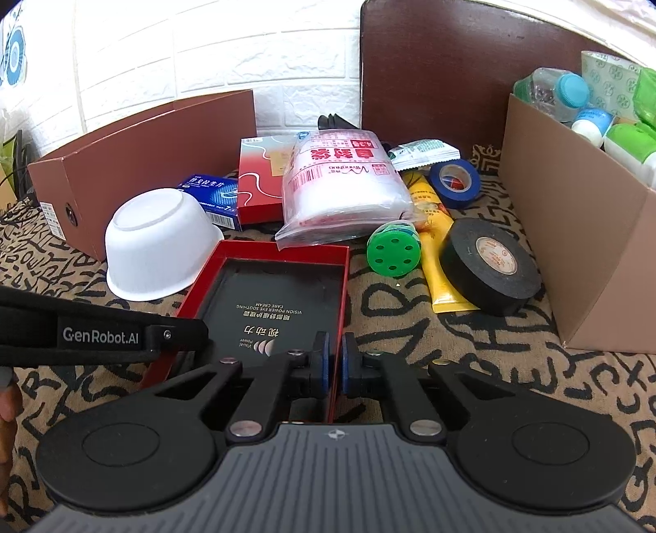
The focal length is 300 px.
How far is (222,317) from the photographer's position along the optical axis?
6.58 inches

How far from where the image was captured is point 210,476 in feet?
0.131

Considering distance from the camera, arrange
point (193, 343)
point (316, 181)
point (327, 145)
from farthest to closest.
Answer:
point (327, 145) > point (316, 181) > point (193, 343)

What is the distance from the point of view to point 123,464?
0.118ft

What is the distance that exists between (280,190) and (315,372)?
18.7 centimetres

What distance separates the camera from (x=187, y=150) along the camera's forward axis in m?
0.295

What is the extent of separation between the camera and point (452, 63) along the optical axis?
308 mm

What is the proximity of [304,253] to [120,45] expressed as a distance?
598mm

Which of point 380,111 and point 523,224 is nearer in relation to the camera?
point 523,224

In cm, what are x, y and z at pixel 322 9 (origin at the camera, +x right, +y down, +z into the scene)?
(-2.0, -34.9, 30.9)

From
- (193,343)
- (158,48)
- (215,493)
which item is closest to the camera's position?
(215,493)

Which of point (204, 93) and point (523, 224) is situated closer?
point (523, 224)

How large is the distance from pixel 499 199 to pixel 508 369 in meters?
0.229

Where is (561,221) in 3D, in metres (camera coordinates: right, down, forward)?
(0.165, -0.032, 0.180)

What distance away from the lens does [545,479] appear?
0.111 feet

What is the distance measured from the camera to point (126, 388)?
0.446 feet

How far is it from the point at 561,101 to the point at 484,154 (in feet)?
0.611

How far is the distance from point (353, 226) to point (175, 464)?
7.28 inches

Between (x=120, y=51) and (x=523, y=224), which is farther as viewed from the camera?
(x=120, y=51)

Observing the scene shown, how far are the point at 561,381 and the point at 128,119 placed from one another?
584 millimetres

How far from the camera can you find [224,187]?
290 millimetres

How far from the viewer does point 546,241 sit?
20.5 cm

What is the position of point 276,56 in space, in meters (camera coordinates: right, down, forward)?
(-0.089, -0.303, 0.364)
